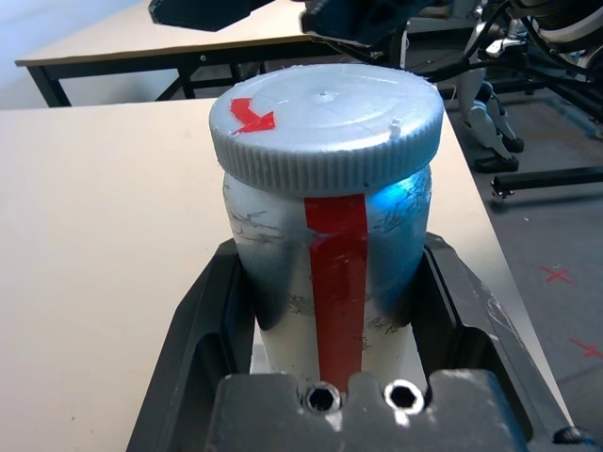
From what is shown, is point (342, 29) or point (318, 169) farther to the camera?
point (342, 29)

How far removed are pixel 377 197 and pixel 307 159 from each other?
18 mm

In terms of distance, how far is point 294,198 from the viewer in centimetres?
7.7

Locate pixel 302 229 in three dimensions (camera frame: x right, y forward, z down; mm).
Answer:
(0, 81, 0)

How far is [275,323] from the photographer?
10.6cm

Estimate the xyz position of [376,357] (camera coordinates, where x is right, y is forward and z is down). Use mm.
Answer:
(21, 108, 38)

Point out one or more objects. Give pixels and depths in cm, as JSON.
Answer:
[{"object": "cap", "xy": [324, 121], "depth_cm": 7.8}]

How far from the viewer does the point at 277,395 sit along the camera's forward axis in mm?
63

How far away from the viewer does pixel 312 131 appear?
7.5cm

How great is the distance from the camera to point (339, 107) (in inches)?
3.25

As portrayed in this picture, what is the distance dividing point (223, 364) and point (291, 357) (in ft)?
0.101

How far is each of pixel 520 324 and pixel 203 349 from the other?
28.1 centimetres

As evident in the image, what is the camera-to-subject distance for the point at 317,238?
81mm

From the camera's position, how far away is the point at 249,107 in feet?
0.282

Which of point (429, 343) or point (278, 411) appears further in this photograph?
point (429, 343)

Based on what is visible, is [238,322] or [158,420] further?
[238,322]

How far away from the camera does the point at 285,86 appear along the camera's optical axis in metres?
0.094
